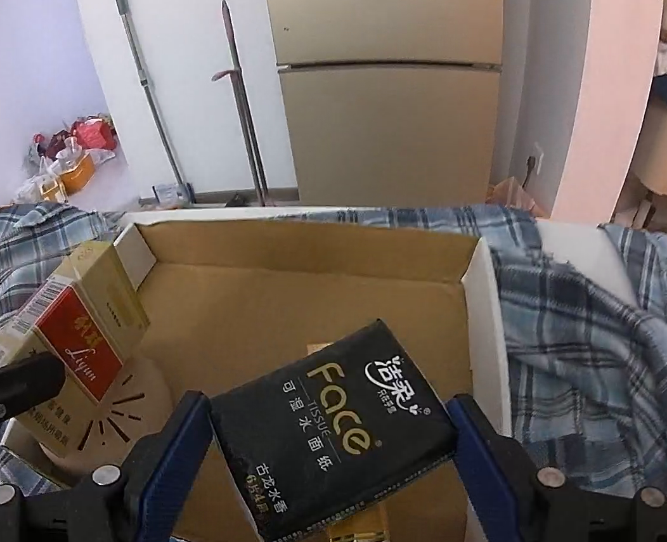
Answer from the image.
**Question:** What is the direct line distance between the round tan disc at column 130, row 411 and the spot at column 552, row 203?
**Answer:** ~121.9 centimetres

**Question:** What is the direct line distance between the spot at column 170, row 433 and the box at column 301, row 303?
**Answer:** ~15.7 centimetres

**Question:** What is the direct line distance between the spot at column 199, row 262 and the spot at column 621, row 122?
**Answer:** ~113.7 centimetres

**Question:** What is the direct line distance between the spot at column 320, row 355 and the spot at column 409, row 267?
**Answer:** ~13.8 centimetres

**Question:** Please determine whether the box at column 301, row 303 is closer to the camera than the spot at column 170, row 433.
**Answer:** no

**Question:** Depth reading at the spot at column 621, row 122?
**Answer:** ~81.5 centimetres

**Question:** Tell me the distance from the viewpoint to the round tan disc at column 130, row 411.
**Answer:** ~17.1 centimetres

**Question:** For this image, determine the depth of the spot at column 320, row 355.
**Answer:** ~11.5 centimetres

